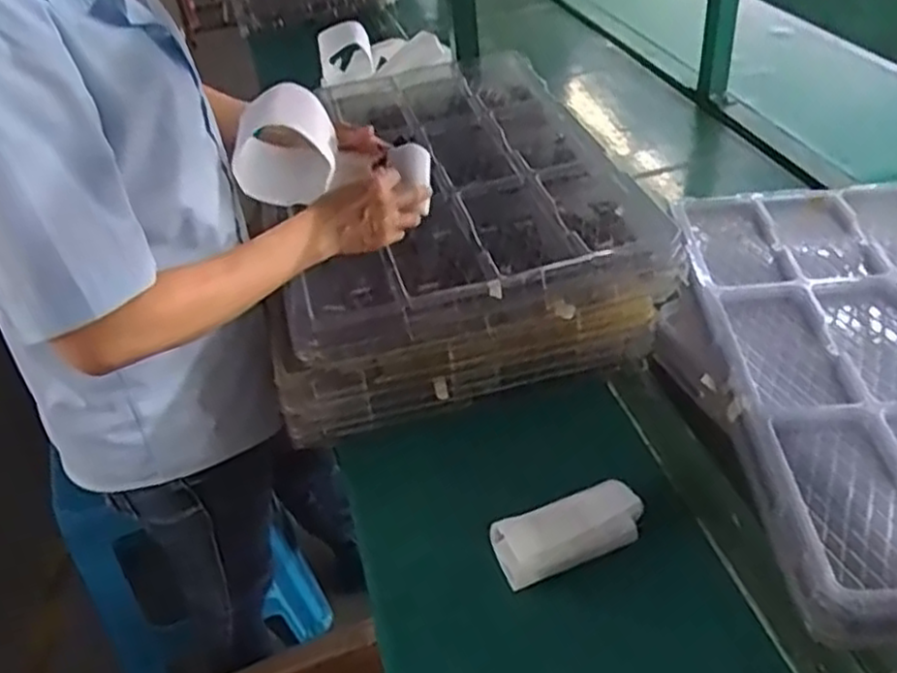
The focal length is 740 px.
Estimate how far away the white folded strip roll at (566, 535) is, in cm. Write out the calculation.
Opposite edges: (498, 562), (641, 501)
Actual size ≈ 13.8 cm
Size in the image = √((641 - 498)² + (562 - 501)²) = 155 px
Depth = focal length × actual size / size in the image = 740 × 13.8 / 155 = 65.9 cm
